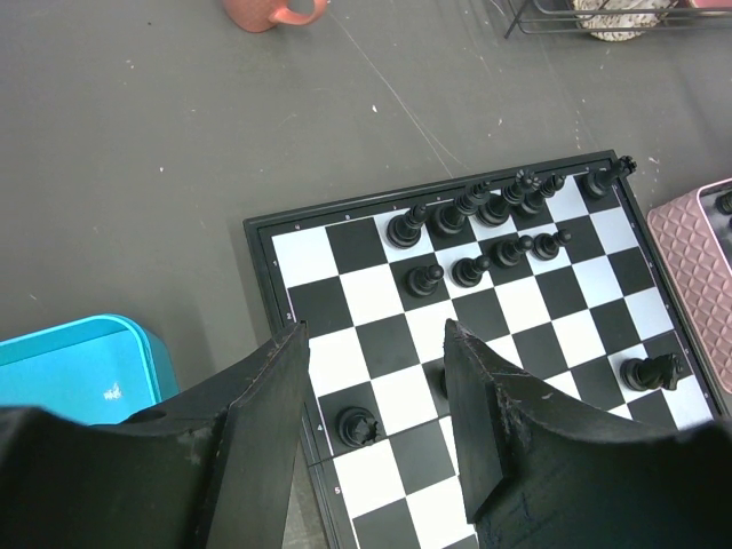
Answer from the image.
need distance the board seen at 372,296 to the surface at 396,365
0.047 meters
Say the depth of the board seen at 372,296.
0.298 meters
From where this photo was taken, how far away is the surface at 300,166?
0.333 meters
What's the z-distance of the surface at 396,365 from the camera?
0.289 meters
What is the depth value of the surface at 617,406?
0.320 meters
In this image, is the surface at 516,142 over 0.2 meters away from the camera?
yep
